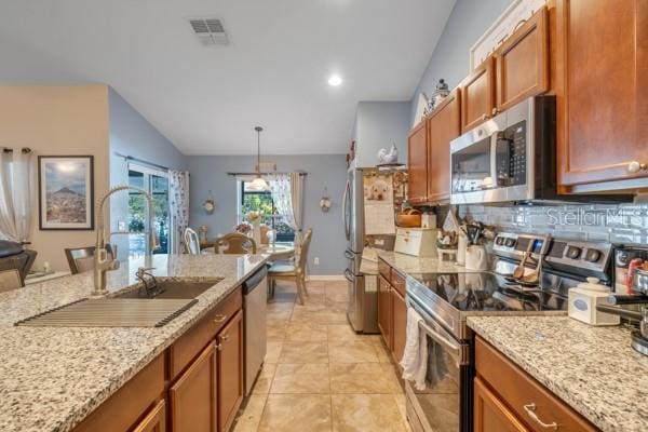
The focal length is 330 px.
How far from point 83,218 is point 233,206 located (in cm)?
253

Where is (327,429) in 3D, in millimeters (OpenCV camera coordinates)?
(22, 1241, 1911)

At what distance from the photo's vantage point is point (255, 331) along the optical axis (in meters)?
2.25

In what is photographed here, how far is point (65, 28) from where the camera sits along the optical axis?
10.1 ft

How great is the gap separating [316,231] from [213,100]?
2.85 meters

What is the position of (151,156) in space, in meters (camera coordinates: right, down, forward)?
(-2.60, -0.90, 4.96)

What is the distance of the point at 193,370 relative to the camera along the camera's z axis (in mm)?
1223

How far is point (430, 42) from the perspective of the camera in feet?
10.5

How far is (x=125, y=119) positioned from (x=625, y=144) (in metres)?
4.89

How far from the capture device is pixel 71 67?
3.56 m

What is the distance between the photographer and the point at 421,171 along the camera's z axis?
274 centimetres

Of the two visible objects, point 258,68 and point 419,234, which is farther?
point 258,68

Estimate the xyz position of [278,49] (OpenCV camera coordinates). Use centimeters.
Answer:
(-46, -169, 333)

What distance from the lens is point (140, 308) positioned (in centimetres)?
125

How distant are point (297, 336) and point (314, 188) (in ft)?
10.7

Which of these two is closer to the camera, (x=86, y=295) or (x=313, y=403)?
(x=86, y=295)

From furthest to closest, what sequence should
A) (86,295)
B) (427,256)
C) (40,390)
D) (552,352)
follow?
(427,256), (86,295), (552,352), (40,390)

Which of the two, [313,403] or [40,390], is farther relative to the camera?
[313,403]

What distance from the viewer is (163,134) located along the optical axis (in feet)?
17.4

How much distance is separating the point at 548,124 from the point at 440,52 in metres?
2.28

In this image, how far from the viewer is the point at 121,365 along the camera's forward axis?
2.54 feet

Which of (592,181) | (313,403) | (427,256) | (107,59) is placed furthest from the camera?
(107,59)

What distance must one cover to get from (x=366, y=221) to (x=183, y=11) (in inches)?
98.4
